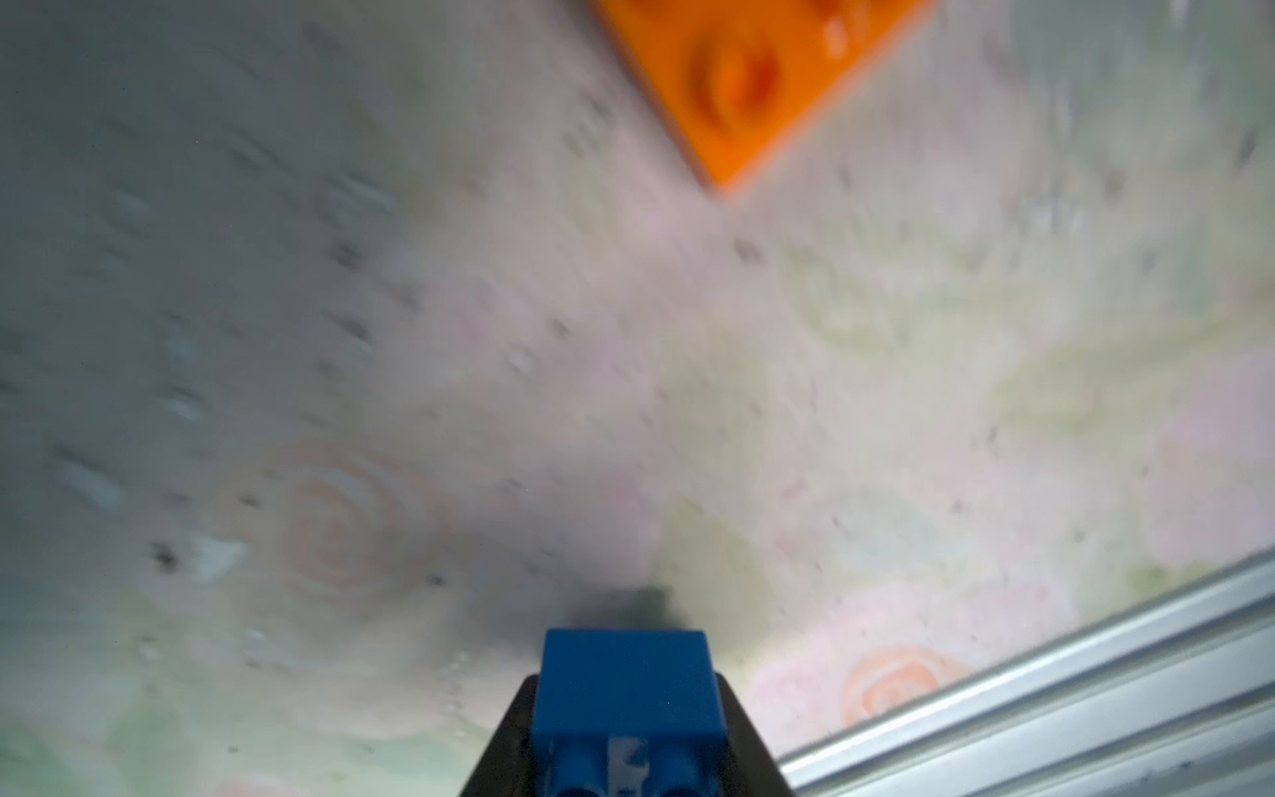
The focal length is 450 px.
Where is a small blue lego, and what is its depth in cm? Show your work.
Pixel: (626, 693)
Edge pixels: (532, 713), (723, 713)
Apparent size = 723 - 532 = 191 px
Real size ≈ 3.2 cm
Distance from the camera = focal length × real size / apparent size = 450 × 3.2 / 191 = 7.5 cm
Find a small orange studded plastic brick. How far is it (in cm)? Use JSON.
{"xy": [737, 64], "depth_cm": 5.4}
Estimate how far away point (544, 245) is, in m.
0.071
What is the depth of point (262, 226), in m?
0.070
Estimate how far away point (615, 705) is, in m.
0.076
